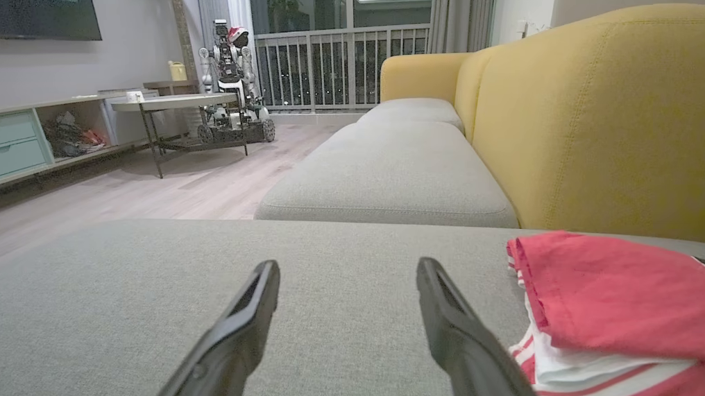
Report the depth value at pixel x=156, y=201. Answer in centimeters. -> 179.3 cm
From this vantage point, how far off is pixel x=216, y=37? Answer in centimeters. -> 292.5 cm
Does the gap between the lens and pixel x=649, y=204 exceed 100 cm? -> nope
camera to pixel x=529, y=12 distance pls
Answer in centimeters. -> 211.0 cm
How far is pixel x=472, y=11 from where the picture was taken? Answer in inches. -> 136.8 in
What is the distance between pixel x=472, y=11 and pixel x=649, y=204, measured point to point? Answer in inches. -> 136.4 in
